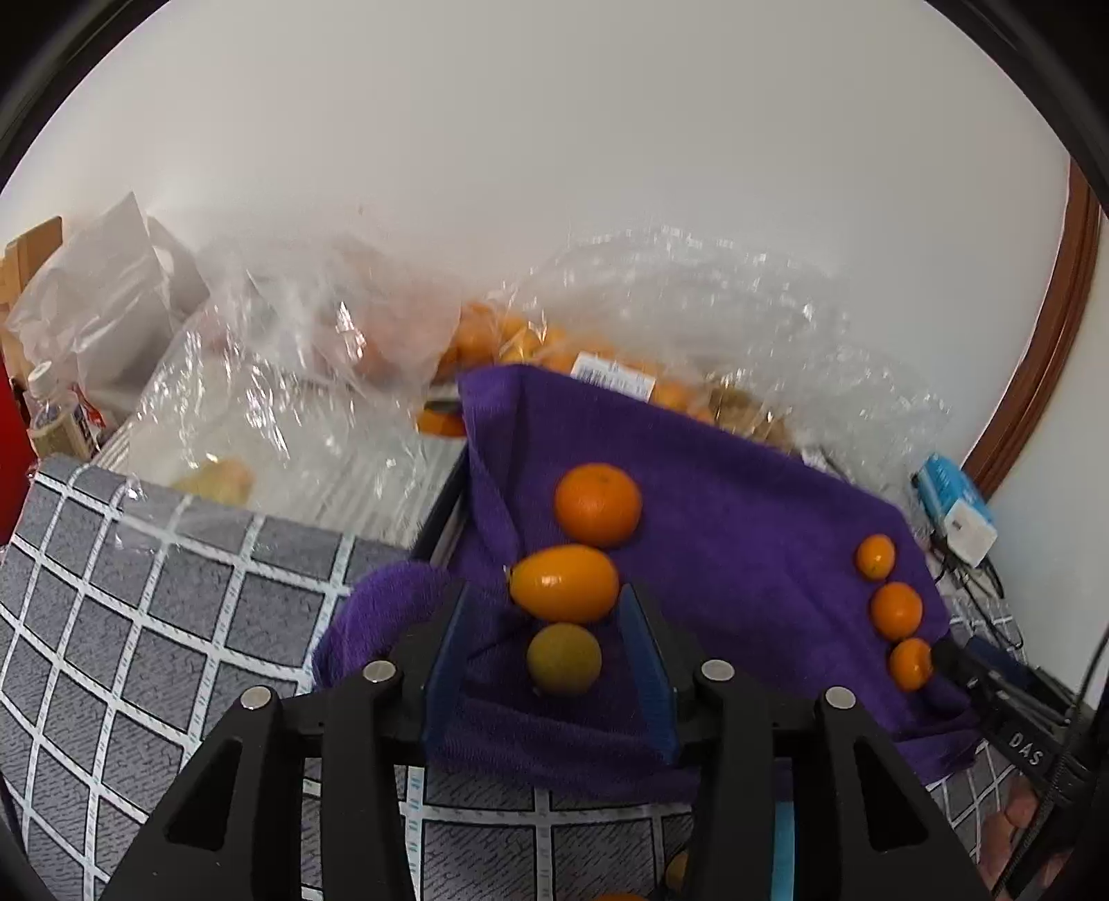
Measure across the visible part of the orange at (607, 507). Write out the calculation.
True size ≈ 4.1 cm
Endpoints: (555, 490), (639, 518)
Size in pixels = √((639 − 555)² + (518 − 490)²) = 89 px
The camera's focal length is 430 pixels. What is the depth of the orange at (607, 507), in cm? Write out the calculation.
Distance from the camera = focal length × true size / size in pixels = 430 × 4.1 / 89 = 19.8 cm
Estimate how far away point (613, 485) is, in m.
0.19
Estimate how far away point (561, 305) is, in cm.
29.0
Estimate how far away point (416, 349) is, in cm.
22.4
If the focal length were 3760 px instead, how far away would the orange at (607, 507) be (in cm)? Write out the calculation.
Distance from the camera = focal length × true size / size in pixels = 3760 × 4.1 / 89 = 173.2 cm
